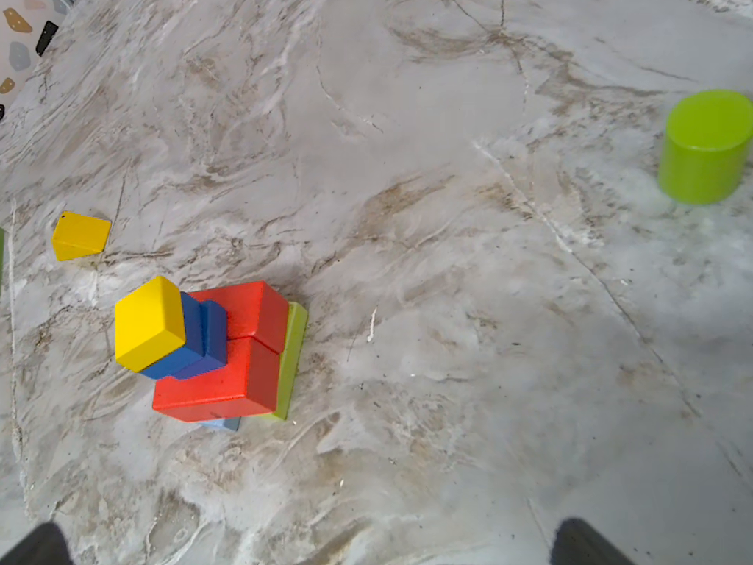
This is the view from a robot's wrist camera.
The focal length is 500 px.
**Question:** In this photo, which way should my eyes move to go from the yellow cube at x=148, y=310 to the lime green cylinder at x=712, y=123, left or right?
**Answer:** Right

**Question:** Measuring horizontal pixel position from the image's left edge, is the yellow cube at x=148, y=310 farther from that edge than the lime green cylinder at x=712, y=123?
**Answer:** No

